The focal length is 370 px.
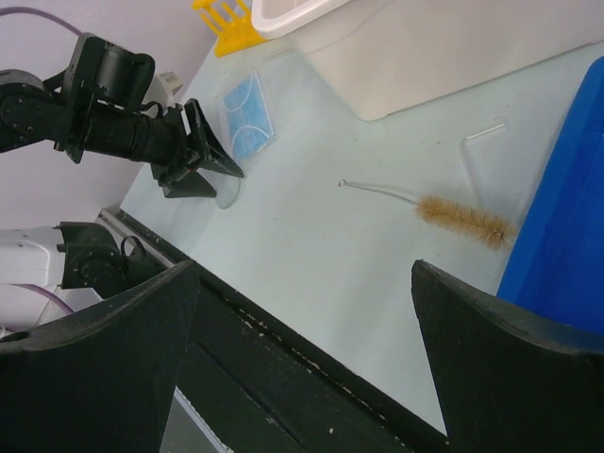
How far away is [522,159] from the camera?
0.33 metres

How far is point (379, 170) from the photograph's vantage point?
41.5cm

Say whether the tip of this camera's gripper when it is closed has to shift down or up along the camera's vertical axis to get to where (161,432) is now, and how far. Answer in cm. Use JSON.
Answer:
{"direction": "down", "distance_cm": 4.7}

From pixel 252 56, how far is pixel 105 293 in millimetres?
471

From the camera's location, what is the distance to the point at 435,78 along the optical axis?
14.73 inches

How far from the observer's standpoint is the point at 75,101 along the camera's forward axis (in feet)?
1.21

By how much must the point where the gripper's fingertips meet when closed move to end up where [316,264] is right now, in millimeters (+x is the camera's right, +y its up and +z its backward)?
(13, -24, -268)

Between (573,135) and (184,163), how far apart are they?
0.40 metres

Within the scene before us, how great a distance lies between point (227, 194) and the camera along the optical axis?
21.83 inches

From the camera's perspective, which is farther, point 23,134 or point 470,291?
point 23,134

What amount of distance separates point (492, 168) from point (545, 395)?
0.32 metres

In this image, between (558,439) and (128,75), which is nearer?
(558,439)

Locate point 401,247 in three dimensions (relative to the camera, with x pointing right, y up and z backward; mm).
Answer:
(94, -19, -366)

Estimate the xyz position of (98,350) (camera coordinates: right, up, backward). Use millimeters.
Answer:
(-45, -27, -80)

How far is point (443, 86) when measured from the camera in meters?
0.38

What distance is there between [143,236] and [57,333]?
0.62 m

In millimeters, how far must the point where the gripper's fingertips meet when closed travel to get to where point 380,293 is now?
229

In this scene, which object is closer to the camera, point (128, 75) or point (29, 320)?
point (128, 75)

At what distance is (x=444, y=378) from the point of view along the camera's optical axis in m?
0.12

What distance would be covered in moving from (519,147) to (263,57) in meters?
0.47

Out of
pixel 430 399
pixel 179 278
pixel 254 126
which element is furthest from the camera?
pixel 254 126

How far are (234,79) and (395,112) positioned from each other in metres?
0.36

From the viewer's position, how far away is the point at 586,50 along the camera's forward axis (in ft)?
1.10

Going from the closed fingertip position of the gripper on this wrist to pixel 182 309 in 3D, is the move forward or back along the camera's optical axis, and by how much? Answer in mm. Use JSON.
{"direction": "back", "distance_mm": 18}

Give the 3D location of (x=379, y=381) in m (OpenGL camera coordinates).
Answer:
(0.066, -0.138, -0.331)

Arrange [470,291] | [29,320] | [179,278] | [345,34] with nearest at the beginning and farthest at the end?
1. [470,291]
2. [179,278]
3. [345,34]
4. [29,320]

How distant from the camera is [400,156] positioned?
1.334 ft
